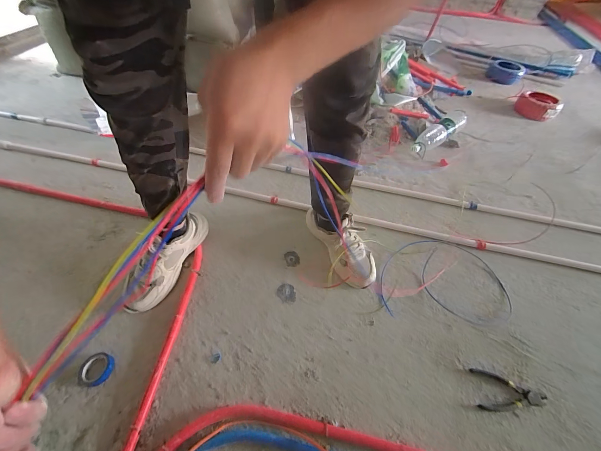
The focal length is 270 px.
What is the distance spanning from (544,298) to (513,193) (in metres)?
0.45

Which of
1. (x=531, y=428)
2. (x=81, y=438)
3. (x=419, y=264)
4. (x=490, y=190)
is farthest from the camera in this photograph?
(x=490, y=190)

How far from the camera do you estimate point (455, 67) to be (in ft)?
5.61

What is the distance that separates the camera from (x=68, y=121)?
3.879 ft

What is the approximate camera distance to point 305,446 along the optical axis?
1.690 feet

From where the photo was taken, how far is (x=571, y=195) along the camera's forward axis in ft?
3.29

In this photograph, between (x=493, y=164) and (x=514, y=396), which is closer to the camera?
(x=514, y=396)

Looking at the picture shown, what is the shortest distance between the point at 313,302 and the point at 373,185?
1.684 feet

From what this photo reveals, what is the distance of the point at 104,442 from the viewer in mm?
510

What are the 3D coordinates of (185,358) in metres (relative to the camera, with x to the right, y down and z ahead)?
(-0.261, 0.303, 0.605)

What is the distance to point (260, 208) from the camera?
2.933 feet

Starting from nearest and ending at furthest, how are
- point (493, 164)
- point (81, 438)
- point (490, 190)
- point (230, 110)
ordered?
point (230, 110)
point (81, 438)
point (490, 190)
point (493, 164)

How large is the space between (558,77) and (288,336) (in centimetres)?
237.1

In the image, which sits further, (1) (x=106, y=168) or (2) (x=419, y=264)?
(1) (x=106, y=168)

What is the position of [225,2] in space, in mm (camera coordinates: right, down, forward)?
(-334, -991, 1185)

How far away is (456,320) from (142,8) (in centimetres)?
88.8

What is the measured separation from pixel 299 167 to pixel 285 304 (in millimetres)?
561

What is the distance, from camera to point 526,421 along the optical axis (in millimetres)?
564

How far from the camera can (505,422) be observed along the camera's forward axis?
561 mm

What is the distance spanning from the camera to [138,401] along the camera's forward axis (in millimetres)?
554

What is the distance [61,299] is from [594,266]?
1.57 meters

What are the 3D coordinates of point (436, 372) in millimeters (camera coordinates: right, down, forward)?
(315, 341, 618)

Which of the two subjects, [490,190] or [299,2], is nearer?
[299,2]
